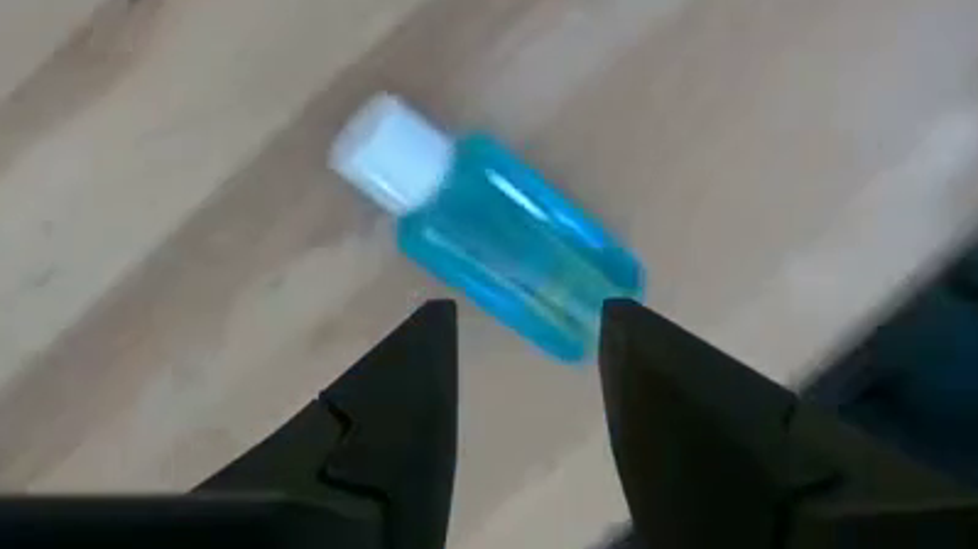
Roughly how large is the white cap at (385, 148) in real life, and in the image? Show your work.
True size ≈ 2.8 cm
Edges: (349, 120), (436, 188)
Size in the image = √((436 − 349)² + (188 − 120)²) = 110 px
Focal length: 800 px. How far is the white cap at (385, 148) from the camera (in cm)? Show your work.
Depth = focal length × true size ÷ size in the image = 800 × 2.8 ÷ 110 = 20.4 cm
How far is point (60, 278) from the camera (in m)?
0.194
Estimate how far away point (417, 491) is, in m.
0.070
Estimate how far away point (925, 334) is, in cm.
25.5
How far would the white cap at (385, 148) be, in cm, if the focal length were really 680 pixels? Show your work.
Depth = focal length × true size ÷ size in the image = 680 × 2.8 ÷ 110 = 17.3 cm
